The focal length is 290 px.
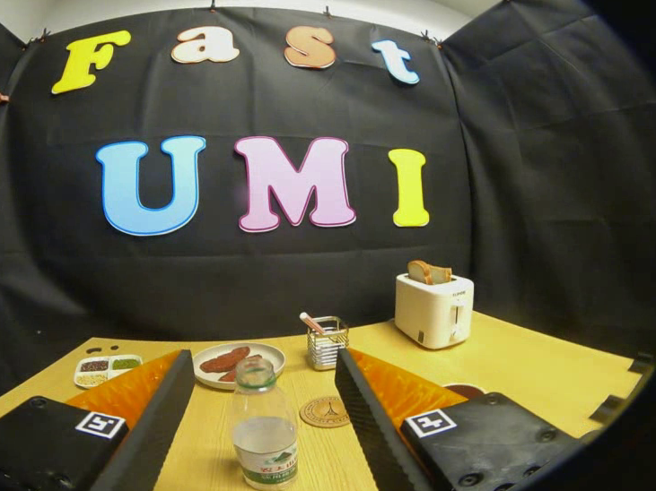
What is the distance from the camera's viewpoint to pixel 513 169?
3.112ft

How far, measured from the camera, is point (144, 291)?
0.641 metres

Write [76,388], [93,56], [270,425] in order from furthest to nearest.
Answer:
1. [93,56]
2. [76,388]
3. [270,425]

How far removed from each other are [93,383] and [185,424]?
230 mm

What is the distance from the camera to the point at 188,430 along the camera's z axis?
11.50 inches

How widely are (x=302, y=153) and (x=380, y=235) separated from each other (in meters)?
0.362

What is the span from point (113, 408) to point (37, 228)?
0.846m

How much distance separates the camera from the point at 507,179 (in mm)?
976

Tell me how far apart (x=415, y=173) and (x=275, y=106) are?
523 mm

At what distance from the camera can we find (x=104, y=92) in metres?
0.556

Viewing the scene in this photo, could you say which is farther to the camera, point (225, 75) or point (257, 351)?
point (225, 75)

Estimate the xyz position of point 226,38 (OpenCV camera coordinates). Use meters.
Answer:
(-0.289, -0.777, 0.687)

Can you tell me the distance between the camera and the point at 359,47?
0.882m

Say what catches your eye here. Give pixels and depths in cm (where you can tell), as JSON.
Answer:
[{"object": "metal mesh holder", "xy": [327, 342]}, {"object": "round cork coaster", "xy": [324, 411], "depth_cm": 37.3}, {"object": "divided condiment tray", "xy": [106, 367], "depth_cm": 42.1}, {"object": "white plate", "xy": [239, 366]}, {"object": "small clear plastic bottle", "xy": [264, 426]}, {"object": "white toaster", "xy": [433, 309], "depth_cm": 57.8}]

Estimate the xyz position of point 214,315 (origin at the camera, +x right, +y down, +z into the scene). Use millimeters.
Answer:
(-292, 217, 712)

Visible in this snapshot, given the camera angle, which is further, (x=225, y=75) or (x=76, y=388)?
(x=225, y=75)

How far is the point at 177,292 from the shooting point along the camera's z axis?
2.211 ft

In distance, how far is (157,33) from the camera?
59.4 centimetres
